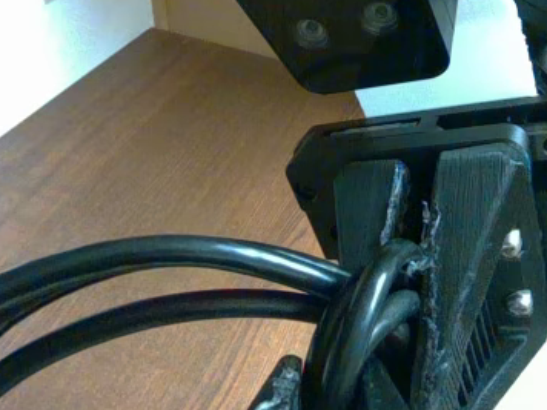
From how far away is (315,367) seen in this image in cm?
8.5

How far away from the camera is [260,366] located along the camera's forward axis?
47.1 centimetres

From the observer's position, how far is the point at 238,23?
0.889 metres

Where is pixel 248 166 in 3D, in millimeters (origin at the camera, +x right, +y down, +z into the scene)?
(-31, -51, 677)

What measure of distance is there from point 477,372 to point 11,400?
1.447 ft

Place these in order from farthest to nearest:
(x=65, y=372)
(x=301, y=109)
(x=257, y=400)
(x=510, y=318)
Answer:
(x=301, y=109)
(x=65, y=372)
(x=510, y=318)
(x=257, y=400)

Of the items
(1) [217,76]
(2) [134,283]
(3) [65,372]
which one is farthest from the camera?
(1) [217,76]

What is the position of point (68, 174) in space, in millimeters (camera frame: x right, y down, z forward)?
(-250, -38, 652)

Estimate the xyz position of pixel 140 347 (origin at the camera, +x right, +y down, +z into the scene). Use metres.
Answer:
(-0.122, 0.133, 0.483)

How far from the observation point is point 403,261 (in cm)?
10.1

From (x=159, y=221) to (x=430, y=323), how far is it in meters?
0.524

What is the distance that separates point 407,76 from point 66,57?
2.440ft

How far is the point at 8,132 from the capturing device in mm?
704

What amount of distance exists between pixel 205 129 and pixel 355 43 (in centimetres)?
62.3

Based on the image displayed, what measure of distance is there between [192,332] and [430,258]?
41.7cm

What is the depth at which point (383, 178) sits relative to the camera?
0.130 m

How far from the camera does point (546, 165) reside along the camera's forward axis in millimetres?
129

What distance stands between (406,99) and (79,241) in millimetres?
497

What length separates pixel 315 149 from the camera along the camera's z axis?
15.3 cm

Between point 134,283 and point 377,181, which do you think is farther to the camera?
point 134,283

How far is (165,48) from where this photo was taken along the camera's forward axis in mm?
895

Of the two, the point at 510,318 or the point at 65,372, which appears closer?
the point at 510,318
